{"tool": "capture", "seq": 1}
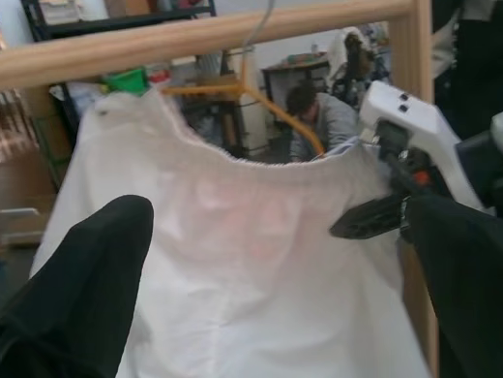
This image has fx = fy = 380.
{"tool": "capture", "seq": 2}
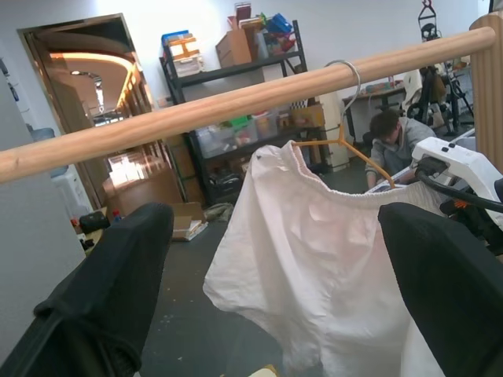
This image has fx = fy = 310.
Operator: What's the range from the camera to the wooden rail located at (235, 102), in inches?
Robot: 12.2 inches.
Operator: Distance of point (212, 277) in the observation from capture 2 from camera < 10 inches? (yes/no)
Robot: No.
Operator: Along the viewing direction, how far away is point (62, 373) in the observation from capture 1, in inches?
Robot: 2.4 inches.
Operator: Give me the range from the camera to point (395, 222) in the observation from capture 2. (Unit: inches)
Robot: 3.6 inches.
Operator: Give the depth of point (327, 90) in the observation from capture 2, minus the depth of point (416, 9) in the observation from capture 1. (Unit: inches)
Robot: -2.9 inches.
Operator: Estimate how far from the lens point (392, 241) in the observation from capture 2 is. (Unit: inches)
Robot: 3.7 inches.
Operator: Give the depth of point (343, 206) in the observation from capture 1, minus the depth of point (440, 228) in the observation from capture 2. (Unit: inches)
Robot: 9.2 inches.
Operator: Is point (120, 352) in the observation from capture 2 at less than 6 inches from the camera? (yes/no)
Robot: Yes.
